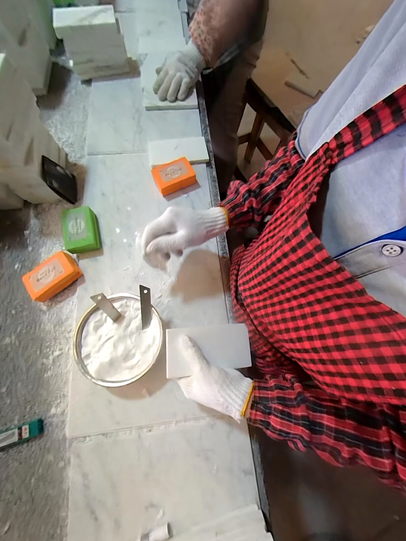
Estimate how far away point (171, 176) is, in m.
0.446
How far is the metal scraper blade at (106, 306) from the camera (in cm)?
32.2
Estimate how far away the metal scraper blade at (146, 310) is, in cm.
33.5
